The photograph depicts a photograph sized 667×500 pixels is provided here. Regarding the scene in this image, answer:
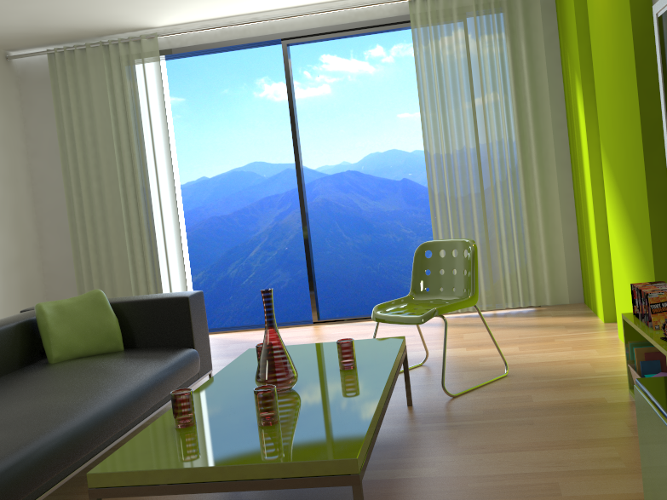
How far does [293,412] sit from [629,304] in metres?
2.43

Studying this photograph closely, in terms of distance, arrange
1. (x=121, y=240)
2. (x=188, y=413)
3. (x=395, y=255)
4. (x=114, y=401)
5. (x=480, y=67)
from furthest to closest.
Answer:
(x=395, y=255) → (x=121, y=240) → (x=480, y=67) → (x=114, y=401) → (x=188, y=413)

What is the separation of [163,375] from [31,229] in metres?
3.67

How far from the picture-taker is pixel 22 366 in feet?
12.8

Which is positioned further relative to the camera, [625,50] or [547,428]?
[625,50]

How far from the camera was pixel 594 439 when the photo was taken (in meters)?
3.00

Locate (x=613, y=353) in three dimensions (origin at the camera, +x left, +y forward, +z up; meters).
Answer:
(-1.62, 4.33, -0.59)

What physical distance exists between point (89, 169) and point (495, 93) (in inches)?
138

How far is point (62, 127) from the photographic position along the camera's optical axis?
21.7 feet

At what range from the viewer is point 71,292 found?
6.83 m

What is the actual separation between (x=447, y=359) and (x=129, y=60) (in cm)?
379

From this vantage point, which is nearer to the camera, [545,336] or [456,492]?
[456,492]

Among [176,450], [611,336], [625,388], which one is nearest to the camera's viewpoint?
[176,450]

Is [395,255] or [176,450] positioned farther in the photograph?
[395,255]

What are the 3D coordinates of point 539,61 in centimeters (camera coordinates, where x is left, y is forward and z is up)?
(-161, 583, 147)

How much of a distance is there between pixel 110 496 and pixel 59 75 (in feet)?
16.7

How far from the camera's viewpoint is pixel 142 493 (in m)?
2.23

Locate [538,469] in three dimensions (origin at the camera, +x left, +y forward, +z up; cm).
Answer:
(-75, 277, -80)

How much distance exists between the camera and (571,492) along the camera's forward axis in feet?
8.32

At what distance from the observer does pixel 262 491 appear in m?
2.88

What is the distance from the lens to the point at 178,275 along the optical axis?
650 cm

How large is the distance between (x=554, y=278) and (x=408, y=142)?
6687 mm

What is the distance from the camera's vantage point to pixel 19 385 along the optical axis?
11.4 ft
